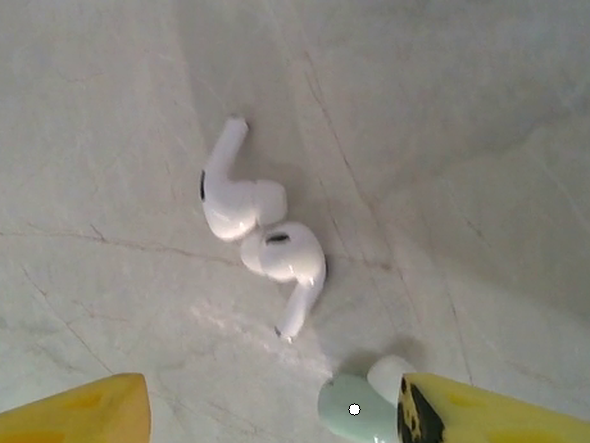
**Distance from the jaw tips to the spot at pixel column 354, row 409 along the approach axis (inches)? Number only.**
1

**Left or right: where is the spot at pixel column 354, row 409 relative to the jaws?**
right

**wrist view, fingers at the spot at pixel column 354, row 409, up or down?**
down

